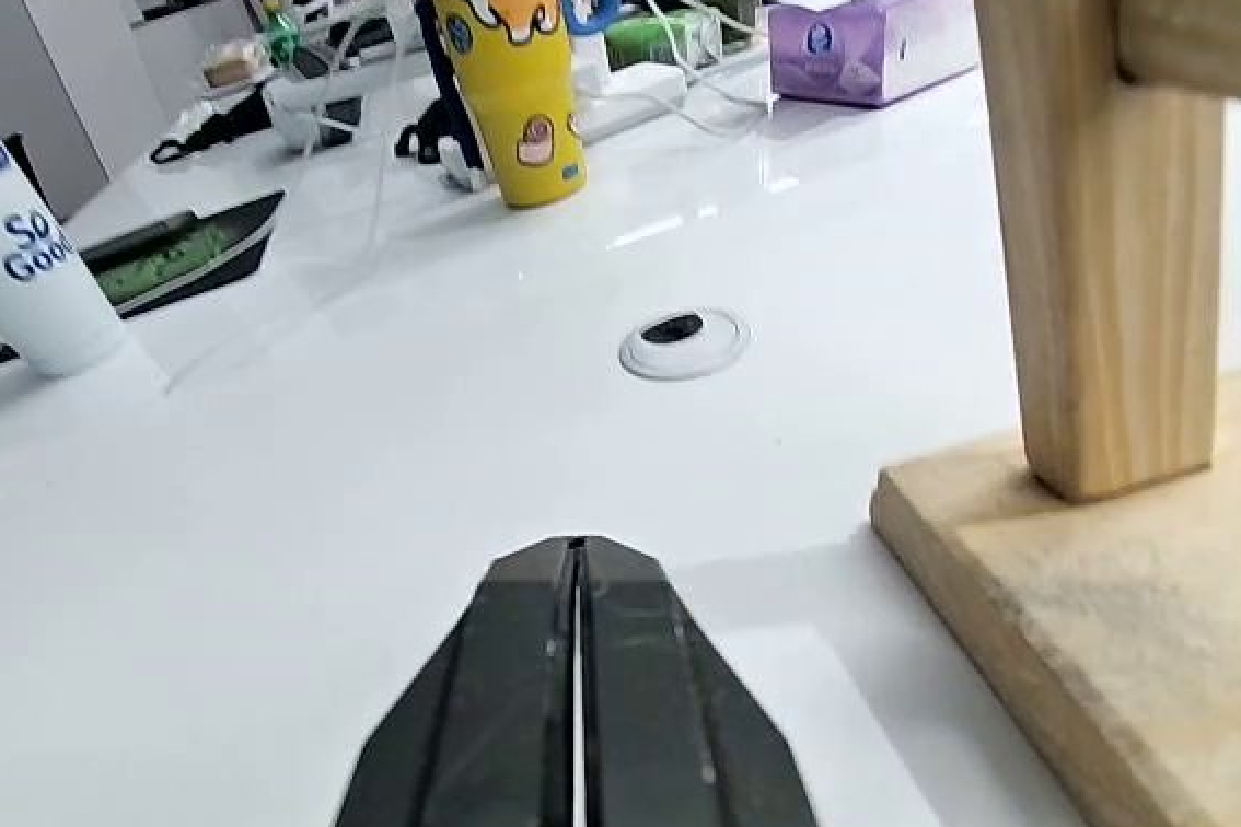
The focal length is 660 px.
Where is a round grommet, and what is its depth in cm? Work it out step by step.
Location: (683, 344)
Edge pixels: (622, 344), (745, 344)
Size in pixels = 745 - 622 = 123 px
Real size: about 5.5 cm
Depth = focal length * real size / size in pixels = 660 * 5.5 / 123 = 29.5 cm
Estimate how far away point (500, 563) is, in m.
0.087
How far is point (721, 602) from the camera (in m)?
0.190
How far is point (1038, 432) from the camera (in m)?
0.157
